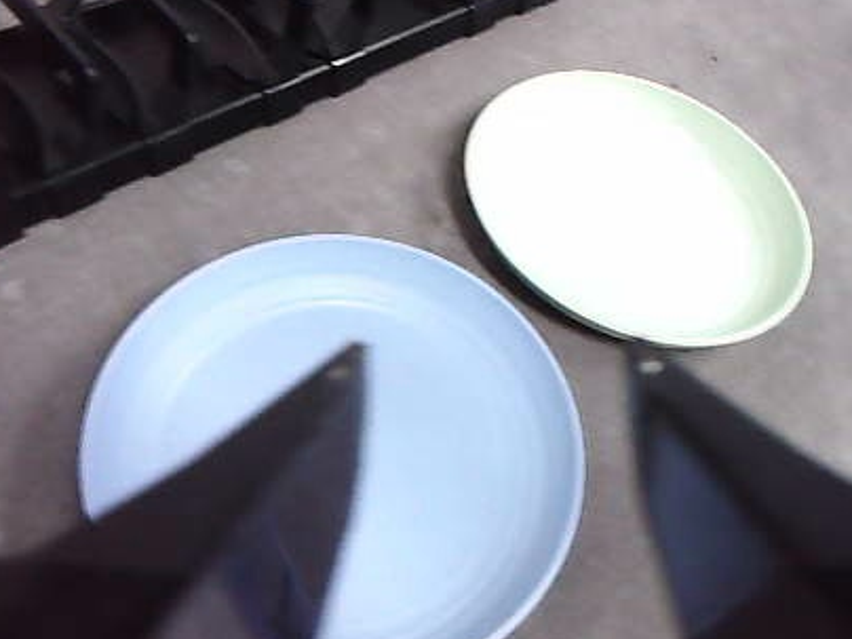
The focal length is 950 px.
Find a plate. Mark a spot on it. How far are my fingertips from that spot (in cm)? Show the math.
Where the fingertips would meet: at (496, 371), depth ≈ 13.3 cm
Plate: at (629, 199), depth ≈ 55.8 cm
Ahead = object depth - fingertip depth = 55.8 - 13.3 = 42.5 cm
Right of the fingertips ≈ 7.7 cm
Down from the fingertips ≈ -1.5 cm
Straight-line distance = √(ahead² + right² + down²) = √(42.5² + 7.7² + (-1.5)²) = 43.2 cm
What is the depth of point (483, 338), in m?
0.449
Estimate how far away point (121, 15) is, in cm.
53.1
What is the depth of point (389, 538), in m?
0.384
